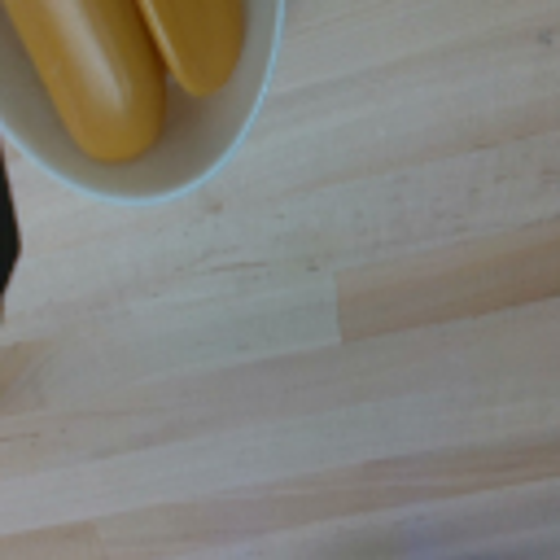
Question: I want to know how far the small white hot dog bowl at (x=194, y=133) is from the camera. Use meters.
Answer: Approximately 0.197 metres.

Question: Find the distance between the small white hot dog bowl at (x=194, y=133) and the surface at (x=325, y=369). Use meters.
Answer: Approximately 0.141 metres.

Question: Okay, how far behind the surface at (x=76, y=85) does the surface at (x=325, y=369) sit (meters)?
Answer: Approximately 0.116 metres.

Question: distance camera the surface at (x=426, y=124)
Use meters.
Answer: Approximately 0.240 metres.

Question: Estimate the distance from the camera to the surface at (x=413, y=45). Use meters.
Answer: Approximately 0.226 metres.

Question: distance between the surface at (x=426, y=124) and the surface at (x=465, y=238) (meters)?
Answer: Approximately 0.051 metres.

